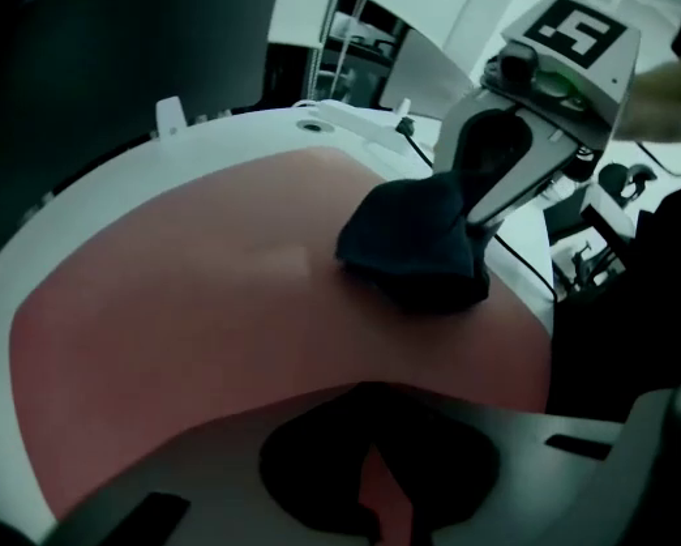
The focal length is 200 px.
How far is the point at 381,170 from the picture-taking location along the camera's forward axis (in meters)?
0.254

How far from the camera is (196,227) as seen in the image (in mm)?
139

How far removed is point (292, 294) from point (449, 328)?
11.6 cm

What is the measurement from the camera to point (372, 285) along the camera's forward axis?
0.140 meters

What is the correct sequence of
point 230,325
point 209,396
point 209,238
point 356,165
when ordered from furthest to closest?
point 356,165 → point 209,238 → point 230,325 → point 209,396

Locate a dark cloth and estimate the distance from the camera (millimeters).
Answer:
[408,254], 112 millimeters

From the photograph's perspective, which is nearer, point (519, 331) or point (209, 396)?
point (209, 396)

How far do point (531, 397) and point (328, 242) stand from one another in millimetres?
224

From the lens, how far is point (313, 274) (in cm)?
13.5

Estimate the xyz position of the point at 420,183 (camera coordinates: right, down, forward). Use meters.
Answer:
(0.046, -0.054, 0.106)

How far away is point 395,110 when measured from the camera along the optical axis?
498 millimetres

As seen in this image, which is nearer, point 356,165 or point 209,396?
point 209,396

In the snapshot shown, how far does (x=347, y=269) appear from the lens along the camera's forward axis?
14.3 cm

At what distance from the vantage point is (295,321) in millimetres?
115

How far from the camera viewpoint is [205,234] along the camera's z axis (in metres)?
0.137

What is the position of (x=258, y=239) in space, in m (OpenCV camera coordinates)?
(-0.060, -0.025, 0.143)

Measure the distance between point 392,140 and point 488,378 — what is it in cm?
36.2

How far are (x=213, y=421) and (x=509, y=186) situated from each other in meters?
0.211
